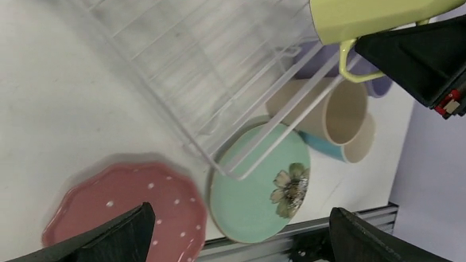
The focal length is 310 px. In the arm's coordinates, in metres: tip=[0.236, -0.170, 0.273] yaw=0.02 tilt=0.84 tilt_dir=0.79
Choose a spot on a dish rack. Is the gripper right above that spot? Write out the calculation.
Dish rack: pixel (209, 47)
Where the gripper would land: (103, 129)
Offset right in the image: about 0.138 m
Offset up in the image: about 0.089 m
Image right, in the arm's axes = (cos(yaw), sin(yaw)) = (cos(0.02), sin(0.02)) = (1.000, 0.020)
Image up, in the arm's axes = (-sin(yaw), cos(yaw)) = (-0.020, 1.000)
Move = offset right * image right + offset up * image up = 0.138 * (1.000, 0.020) + 0.089 * (-0.020, 1.000) = (0.136, 0.092) m
New position = tip + move = (0.236, -0.170) + (0.136, 0.092) = (0.372, -0.078) m
Distance to move = sqrt(0.136^2 + 0.092^2) = 0.164 m
Lined up (within 0.02 m)? 0.164 >= 0.02, so no
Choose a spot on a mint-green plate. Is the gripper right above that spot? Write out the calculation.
Mint-green plate: pixel (244, 210)
Where the gripper would land: (103, 129)
Offset right in the image: about 0.187 m
Offset up in the image: about -0.151 m
Image right, in the arm's axes = (cos(yaw), sin(yaw)) = (cos(0.02), sin(0.02)) = (1.000, 0.020)
Image up, in the arm's axes = (-sin(yaw), cos(yaw)) = (-0.020, 1.000)
Move = offset right * image right + offset up * image up = 0.187 * (1.000, 0.020) + (-0.151) * (-0.020, 1.000) = (0.190, -0.147) m
New position = tip + move = (0.236, -0.170) + (0.190, -0.147) = (0.426, -0.317) m
Distance to move = sqrt(0.190^2 + (-0.147)^2) = 0.240 m
Lined up (within 0.02 m)? 0.240 >= 0.02, so no
